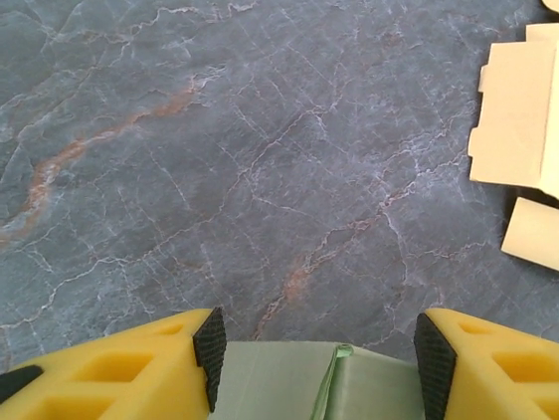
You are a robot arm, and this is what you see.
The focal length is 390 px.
Looking at the image, is the tan cardboard blank near [558, 116] situated on the gripper's left or right?
right
Depth estimate for the tan cardboard blank near [558, 116], please. I need it in cm. Just the number.
23.0
Where is the tan cardboard blank near [558, 116] vertically relative to where my hand is pointing, in the wrist camera image? I need it in cm. Just the number. Use signs: + is up.
0.6
